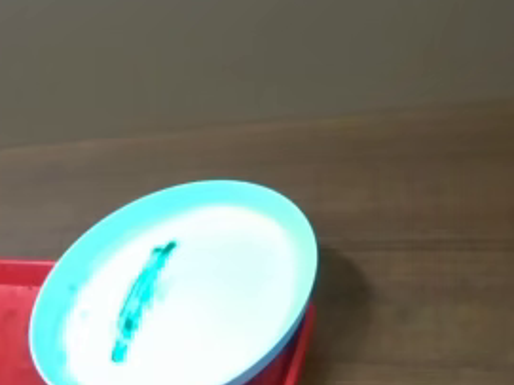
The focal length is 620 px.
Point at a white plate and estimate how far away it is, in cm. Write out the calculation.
Location: (162, 323)
Endpoints: (37, 368), (312, 231)
Apparent size = √((312 − 37)² + (368 − 231)²) = 307 px
Actual size ≈ 18.1 cm
Distance from the camera = focal length × actual size / apparent size = 620 × 18.1 / 307 = 36.6 cm
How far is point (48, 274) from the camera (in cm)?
45.3
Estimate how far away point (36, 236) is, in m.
0.53
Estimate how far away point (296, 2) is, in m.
0.59
